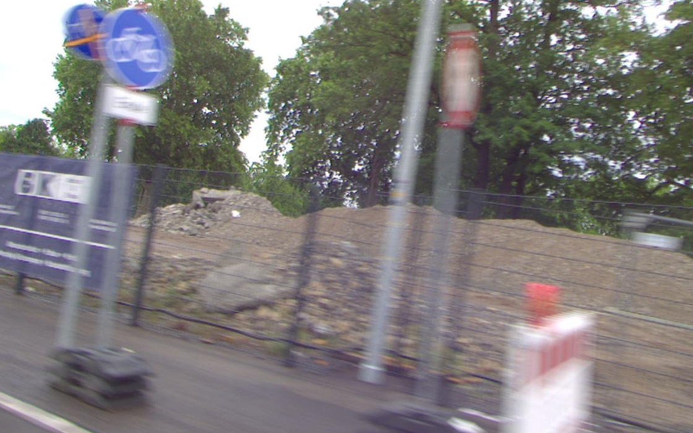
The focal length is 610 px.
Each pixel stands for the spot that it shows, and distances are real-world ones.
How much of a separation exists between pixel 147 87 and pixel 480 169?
3062 cm

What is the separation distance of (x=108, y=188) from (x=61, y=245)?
120 cm

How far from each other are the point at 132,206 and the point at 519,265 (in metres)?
16.1

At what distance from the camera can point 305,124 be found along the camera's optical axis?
49.1 m

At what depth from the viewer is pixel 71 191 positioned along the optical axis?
29.3 ft

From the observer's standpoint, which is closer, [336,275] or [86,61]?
[86,61]

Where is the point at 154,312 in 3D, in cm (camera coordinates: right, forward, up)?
(-250, 798, -121)

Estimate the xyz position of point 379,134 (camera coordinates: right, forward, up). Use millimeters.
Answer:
(2398, 44236, 5709)

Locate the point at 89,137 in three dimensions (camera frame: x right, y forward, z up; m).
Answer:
(-25.12, 60.70, 7.44)

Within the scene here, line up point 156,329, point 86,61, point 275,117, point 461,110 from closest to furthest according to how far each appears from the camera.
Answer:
1. point 461,110
2. point 86,61
3. point 156,329
4. point 275,117

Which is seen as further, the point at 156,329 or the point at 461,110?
the point at 156,329

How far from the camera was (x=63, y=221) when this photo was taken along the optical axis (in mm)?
8939

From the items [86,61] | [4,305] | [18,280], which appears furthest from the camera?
[18,280]

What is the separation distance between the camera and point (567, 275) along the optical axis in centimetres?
2030

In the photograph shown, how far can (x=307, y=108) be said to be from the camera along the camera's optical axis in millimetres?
52196

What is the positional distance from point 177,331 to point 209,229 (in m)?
24.0

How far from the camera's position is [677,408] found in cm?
714

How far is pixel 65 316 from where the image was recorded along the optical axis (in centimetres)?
841

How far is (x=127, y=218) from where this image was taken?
27.3 feet

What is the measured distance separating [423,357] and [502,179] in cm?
3040

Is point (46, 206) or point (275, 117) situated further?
point (275, 117)

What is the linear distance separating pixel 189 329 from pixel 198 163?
57.5 metres

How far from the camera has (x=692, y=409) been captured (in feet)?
23.7
